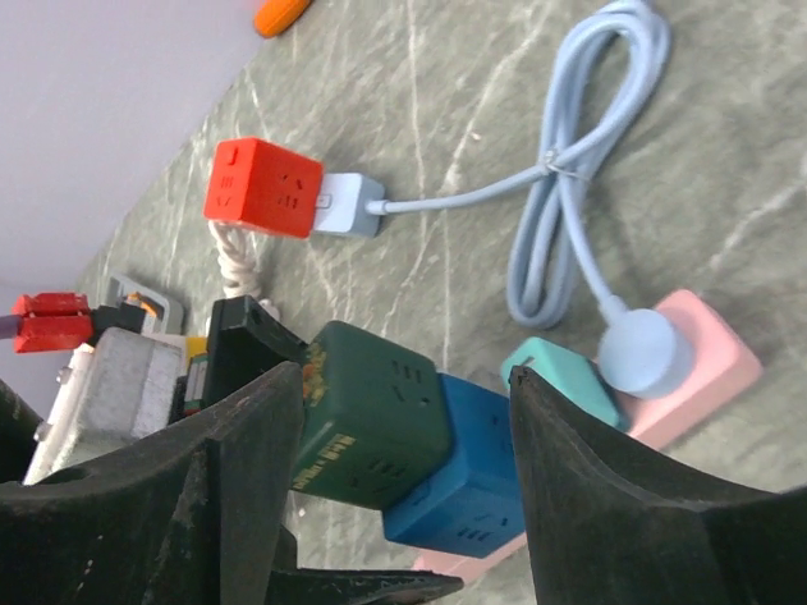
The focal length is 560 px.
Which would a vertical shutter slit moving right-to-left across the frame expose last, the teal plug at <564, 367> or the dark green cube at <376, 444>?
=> the dark green cube
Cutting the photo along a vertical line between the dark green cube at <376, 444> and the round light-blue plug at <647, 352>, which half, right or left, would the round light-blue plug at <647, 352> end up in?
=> right
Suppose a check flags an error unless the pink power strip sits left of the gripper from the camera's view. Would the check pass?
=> no
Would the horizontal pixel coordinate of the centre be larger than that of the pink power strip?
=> no
